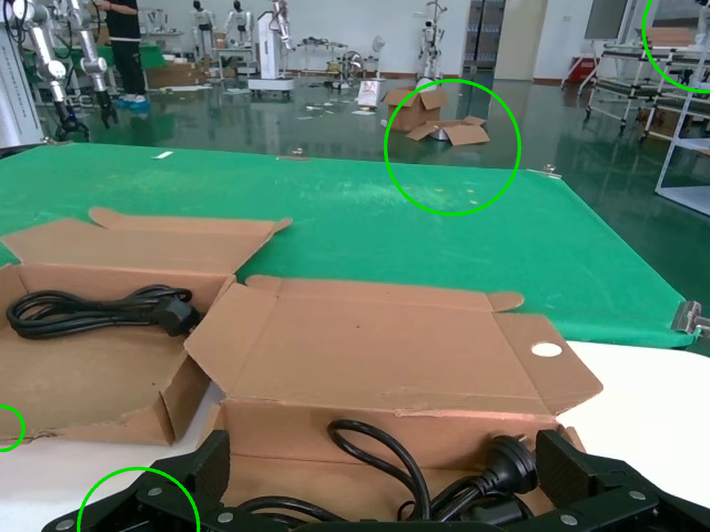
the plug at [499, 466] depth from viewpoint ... 0.9 ft.
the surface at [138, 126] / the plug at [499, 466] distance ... 14.4 ft.
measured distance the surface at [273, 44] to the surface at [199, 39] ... 3.9 ft.
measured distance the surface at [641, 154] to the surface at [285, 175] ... 11.1 ft.
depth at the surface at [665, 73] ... 10.8 ft.
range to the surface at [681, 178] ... 9.0 ft.
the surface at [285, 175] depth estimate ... 2.8 ft.
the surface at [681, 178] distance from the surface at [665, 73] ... 3.6 ft.
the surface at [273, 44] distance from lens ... 17.1 ft.
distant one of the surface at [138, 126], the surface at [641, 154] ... The surface at [138, 126].
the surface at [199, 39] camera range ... 18.5 ft.
